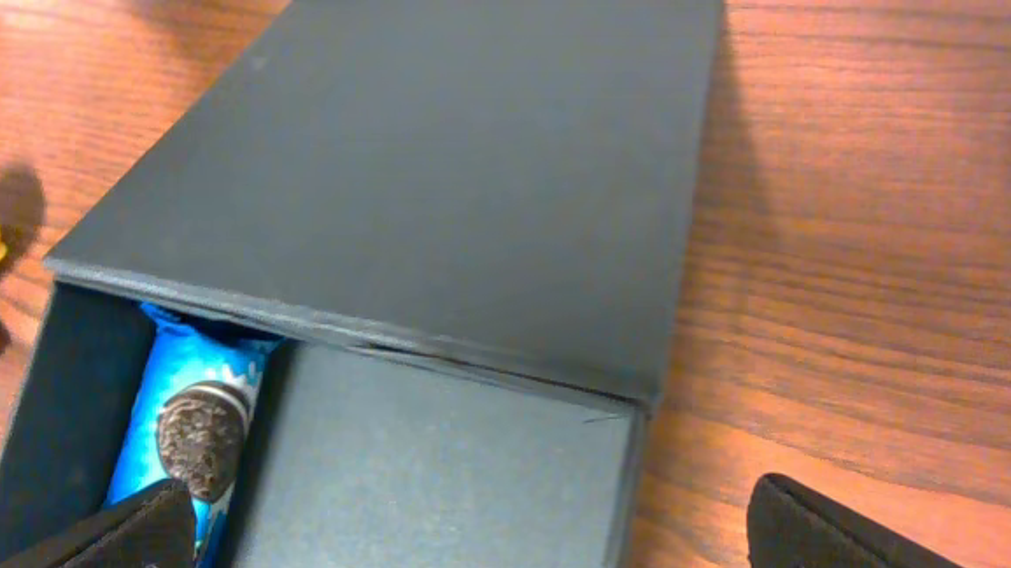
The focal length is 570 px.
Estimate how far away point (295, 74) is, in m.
0.242
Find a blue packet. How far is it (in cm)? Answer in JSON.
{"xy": [200, 383], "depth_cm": 21.3}
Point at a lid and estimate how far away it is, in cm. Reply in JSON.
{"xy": [410, 193], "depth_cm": 18.8}
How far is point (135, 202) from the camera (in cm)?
20.4
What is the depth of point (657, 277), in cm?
15.1
